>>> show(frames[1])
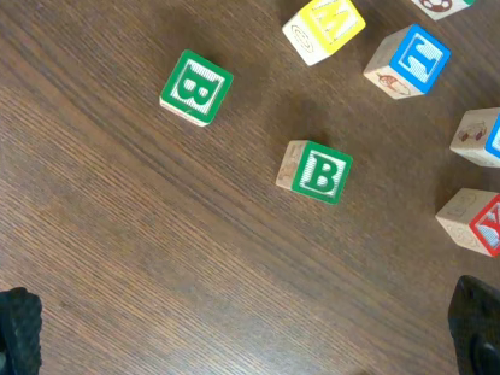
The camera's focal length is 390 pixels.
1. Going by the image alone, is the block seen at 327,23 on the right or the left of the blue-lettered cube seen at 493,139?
Left
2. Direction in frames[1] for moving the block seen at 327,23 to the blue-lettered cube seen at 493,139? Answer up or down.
Down
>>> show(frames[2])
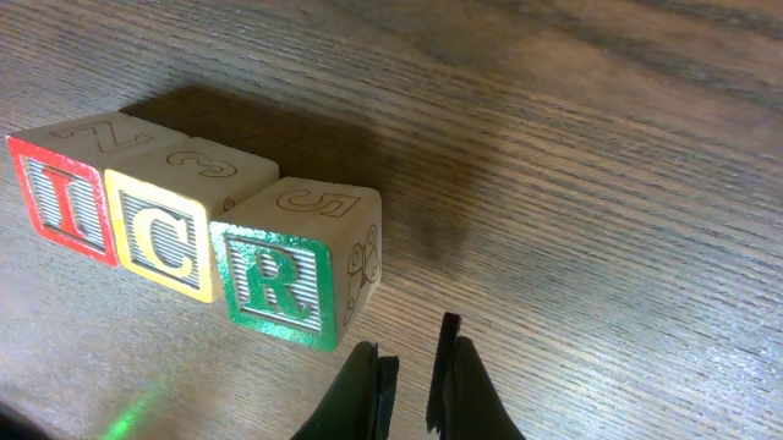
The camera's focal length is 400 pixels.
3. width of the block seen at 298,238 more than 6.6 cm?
Nope
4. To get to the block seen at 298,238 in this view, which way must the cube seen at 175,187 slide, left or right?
Right
